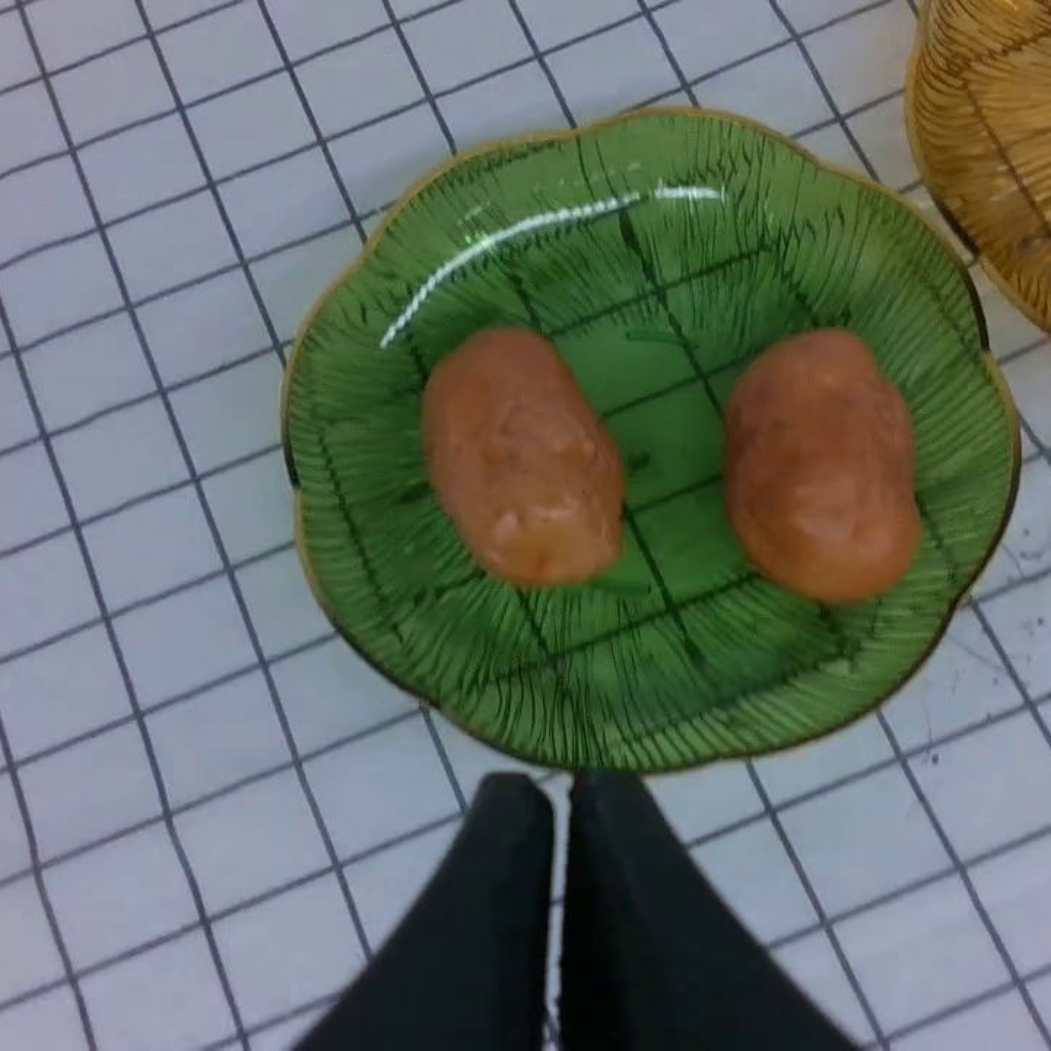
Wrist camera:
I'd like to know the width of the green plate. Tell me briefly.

9.6 inches wide.

